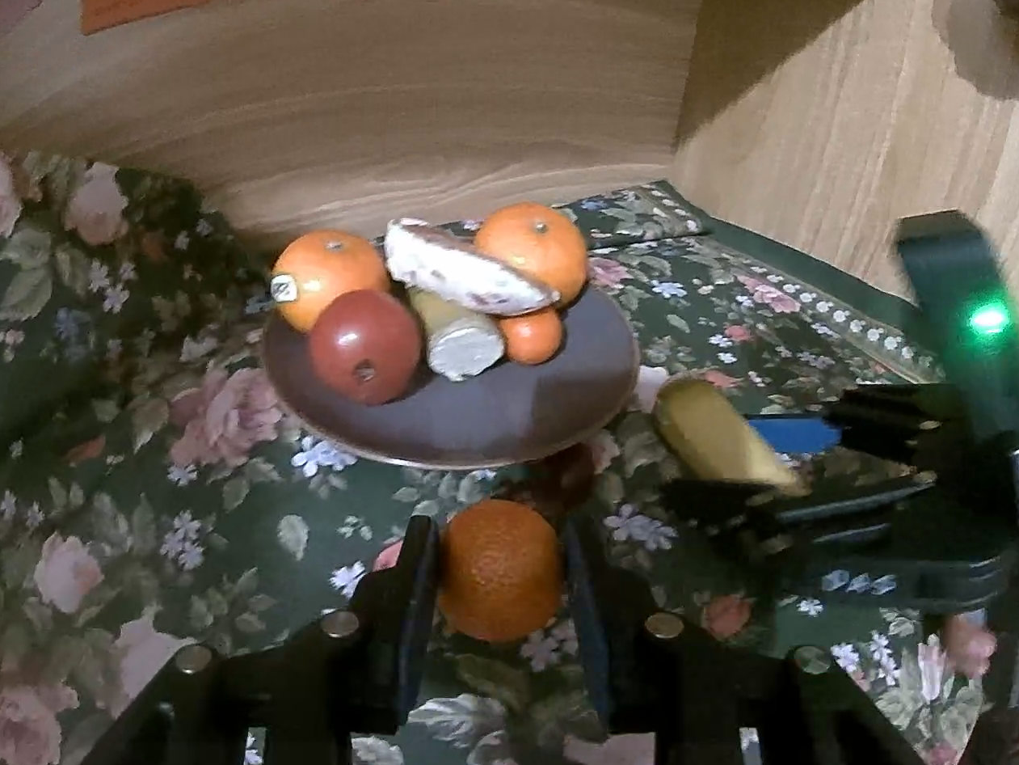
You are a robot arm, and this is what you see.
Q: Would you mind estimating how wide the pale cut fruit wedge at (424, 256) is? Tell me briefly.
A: My estimate is 0.025 m.
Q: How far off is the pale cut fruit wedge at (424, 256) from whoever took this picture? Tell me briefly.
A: Its depth is about 0.220 m.
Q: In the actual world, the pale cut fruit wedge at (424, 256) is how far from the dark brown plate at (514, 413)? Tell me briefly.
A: Straight line: 0.084 m.
